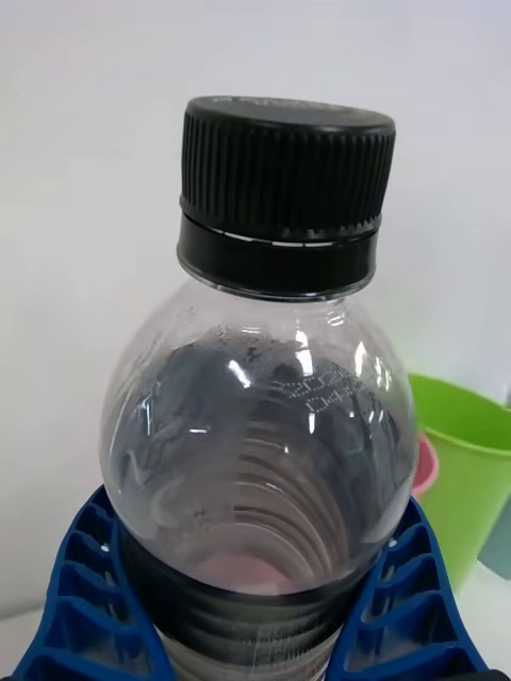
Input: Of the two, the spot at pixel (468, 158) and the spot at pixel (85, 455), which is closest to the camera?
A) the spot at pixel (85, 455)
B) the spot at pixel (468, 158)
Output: A
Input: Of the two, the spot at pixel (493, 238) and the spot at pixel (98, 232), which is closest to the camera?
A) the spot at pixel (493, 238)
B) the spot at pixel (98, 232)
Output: B
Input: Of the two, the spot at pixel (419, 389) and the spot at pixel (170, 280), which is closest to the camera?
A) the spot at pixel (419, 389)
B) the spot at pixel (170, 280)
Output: B
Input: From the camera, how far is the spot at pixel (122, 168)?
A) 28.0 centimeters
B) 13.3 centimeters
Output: A
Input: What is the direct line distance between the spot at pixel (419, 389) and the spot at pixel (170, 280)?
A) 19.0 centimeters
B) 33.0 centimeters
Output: B
